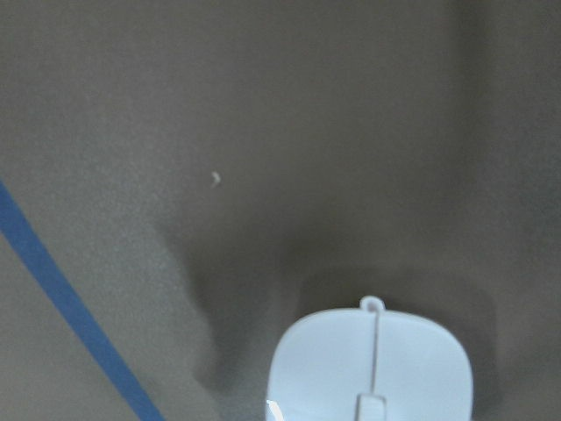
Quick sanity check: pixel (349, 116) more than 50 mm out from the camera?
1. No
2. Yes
2
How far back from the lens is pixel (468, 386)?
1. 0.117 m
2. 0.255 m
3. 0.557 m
1
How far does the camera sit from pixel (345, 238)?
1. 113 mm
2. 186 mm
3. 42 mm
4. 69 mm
1
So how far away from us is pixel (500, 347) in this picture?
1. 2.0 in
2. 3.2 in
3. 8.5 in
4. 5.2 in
4
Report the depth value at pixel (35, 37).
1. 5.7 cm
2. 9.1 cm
2
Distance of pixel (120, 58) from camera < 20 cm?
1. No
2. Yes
2
